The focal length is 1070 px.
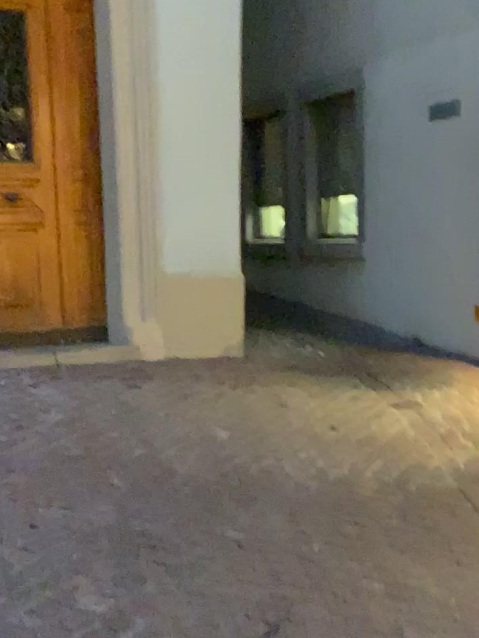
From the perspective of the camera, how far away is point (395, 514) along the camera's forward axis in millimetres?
3848

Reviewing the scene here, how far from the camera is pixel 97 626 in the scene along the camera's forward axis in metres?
2.81

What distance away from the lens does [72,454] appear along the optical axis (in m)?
4.28

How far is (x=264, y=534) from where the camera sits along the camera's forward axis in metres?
3.57

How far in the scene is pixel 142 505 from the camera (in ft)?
12.4
